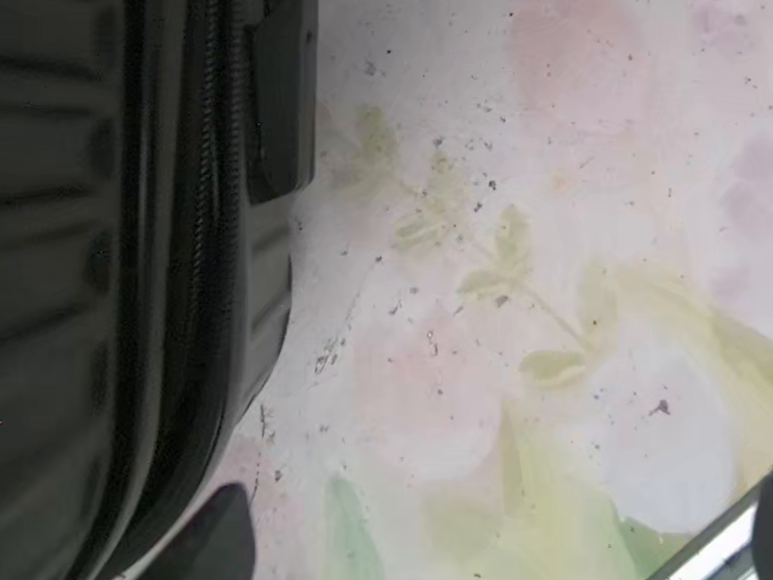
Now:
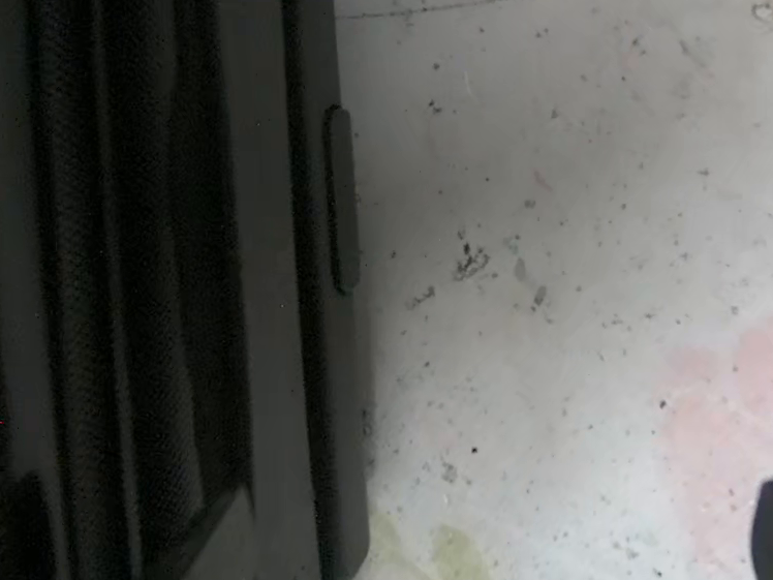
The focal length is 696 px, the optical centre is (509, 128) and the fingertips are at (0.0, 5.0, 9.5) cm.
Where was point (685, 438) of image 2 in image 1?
[523, 34]
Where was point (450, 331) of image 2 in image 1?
out of view
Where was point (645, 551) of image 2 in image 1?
[495, 107]
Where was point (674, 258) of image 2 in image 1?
out of view
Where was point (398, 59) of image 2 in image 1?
out of view
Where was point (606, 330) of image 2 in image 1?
out of view
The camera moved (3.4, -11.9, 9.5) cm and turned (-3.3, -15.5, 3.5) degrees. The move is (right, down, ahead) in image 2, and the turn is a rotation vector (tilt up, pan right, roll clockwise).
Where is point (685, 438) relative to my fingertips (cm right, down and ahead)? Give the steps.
Match in image 1: (523, 34)
Lens distortion: small
Without the rotation = (523, 34) rotated by (3.3, 15.5, -3.5) degrees = (711, -19)
Shift in y = -19 − 438 = -457 px
Pixels from centre = -19 − 128 = -147 px
Depth = (focal length × move down − pixels from centre × move ahead) ÷ shift = (696 × (-11.9) − (-147) × 9.5) ÷ (-457) = (-8282.4 − (-1396.5)) ÷ (-457) = -6885.9 ÷ (-457) = 15.1 cm
Right of the camera ≈ 3.8 cm
Down from the camera ≈ 6.3 cm
From the fingertips = (right, down, depth) − fingertips = (3.8, 6.3, 15.1) − (0.0, 5.0, 9.5) = (3.8, 1.3, 5.6) cm
Between the fingers? no
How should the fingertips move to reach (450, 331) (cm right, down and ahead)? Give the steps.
Match in image 1: out of view, so can't triangulate
Depth by eye ≈ 17.6 cm
Right of the camera ≈ -1.5 cm
Down from the camera ≈ 4.8 cm
From the fingertips = (right, down, depth) − fingertips = (-1.5, 4.8, 17.6) − (0.0, 5.0, 9.5) = (-1.5, -0.2, 8.1) cm
Between the fingers? no
